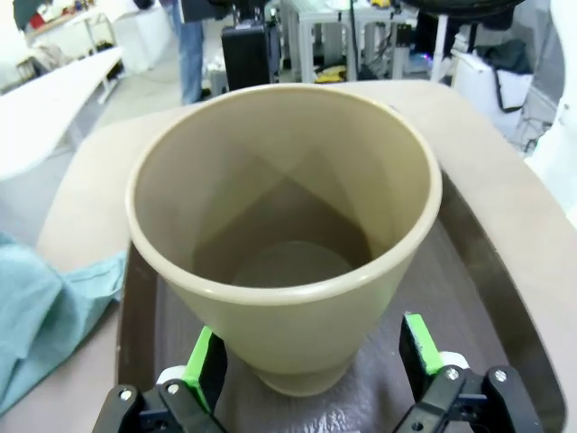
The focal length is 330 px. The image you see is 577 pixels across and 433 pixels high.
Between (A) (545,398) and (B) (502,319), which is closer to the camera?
(A) (545,398)

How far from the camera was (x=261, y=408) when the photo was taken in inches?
7.33

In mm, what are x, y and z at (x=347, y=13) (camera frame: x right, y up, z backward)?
(311, 1094, -1460)

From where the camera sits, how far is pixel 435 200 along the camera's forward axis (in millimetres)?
74

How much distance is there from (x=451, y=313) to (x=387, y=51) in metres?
2.27

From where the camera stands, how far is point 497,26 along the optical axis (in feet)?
5.72

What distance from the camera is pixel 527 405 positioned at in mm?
64

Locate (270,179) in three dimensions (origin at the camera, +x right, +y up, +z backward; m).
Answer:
(-0.008, 0.018, -0.137)

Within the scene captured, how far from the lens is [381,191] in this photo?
11.3 centimetres

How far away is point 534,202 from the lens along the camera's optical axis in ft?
0.95

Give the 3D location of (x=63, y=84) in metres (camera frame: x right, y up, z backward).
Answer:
(-0.637, 0.389, -0.716)

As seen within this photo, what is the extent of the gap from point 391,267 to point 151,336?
8.40 inches

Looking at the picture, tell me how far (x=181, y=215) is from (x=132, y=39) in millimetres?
3516

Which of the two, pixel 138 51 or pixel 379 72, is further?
pixel 138 51

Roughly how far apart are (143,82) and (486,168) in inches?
126.59

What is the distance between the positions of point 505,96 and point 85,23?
11.360 ft

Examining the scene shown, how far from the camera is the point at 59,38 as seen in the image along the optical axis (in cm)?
246.6

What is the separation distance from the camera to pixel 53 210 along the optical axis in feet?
1.10

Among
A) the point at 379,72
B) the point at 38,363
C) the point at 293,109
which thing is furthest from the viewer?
the point at 379,72

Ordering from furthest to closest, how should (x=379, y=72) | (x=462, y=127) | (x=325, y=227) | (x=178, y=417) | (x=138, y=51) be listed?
(x=138, y=51) → (x=379, y=72) → (x=462, y=127) → (x=325, y=227) → (x=178, y=417)

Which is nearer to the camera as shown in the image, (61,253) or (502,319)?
(502,319)

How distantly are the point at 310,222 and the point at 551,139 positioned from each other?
526 mm

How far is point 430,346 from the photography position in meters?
0.10
